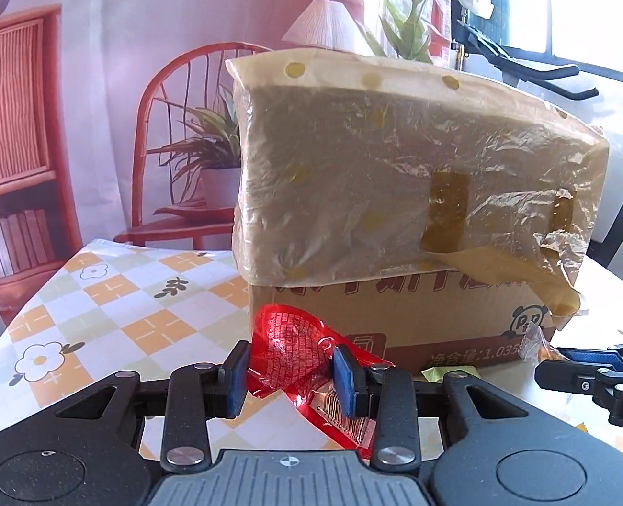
Q: Estimate how far from the lens the spot at pixel [429, 261] is.
A: 8.7 inches.
Q: Checking: how far is the crinkled red snack packet located at [297, 354] from my camera right now?
A: 5.6 inches.
Q: Can you tell how far the spot at pixel [525, 290] is from the camera?
A: 10.0 inches.
Q: Looking at this photo, what's the depth of the spot at pixel [370, 106]?
A: 7.1 inches.
Q: Check: the spot at pixel [141, 224] nearer than 10 inches to camera? Write 1 for yes and 0 for no.
A: 0
